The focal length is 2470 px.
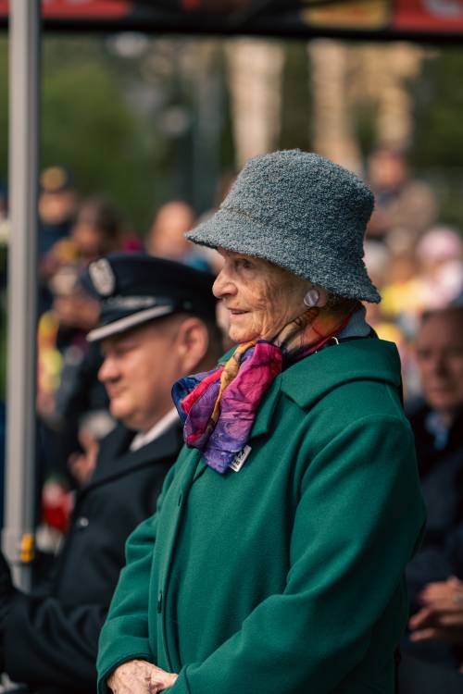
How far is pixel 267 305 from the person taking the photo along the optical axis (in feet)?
15.8

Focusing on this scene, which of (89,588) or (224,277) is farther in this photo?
(89,588)

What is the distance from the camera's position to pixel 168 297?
6.82 metres

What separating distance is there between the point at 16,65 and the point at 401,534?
3.42 m

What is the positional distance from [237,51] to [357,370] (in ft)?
167

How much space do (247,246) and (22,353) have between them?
2.94 m

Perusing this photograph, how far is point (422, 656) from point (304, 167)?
2.98 metres

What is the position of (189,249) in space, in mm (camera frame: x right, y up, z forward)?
(-310, 718, 18156)

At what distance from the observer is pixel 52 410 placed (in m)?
13.7

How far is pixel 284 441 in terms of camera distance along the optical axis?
15.3 ft

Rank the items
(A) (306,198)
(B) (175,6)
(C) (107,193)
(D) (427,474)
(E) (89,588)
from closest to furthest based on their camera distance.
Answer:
(A) (306,198)
(E) (89,588)
(D) (427,474)
(B) (175,6)
(C) (107,193)

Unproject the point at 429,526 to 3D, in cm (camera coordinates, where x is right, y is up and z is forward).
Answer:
(64, -59, 804)

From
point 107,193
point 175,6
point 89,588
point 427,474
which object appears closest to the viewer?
point 89,588

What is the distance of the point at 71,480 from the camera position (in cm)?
1380

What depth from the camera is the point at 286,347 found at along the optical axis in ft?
15.9

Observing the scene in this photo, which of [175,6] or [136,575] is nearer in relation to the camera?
[136,575]

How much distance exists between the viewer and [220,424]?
15.7ft

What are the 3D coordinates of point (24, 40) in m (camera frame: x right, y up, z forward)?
(-0.62, 0.92, 7.38)

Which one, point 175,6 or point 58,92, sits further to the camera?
point 58,92

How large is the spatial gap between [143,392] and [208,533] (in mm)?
1888

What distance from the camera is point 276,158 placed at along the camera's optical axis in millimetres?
4738

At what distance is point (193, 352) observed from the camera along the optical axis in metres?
6.75

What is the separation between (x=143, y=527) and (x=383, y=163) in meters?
17.2
